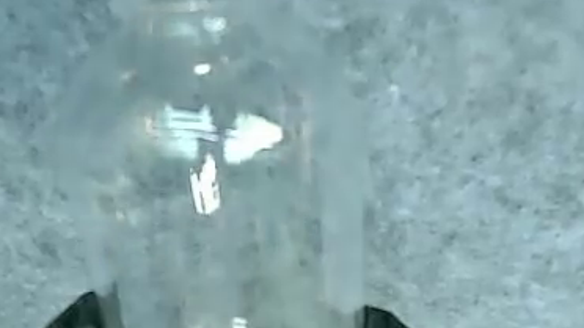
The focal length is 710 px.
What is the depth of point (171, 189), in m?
0.125
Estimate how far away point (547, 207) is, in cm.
13.1
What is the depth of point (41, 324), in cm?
15.2
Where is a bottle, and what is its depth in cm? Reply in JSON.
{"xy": [211, 151], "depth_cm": 12.1}
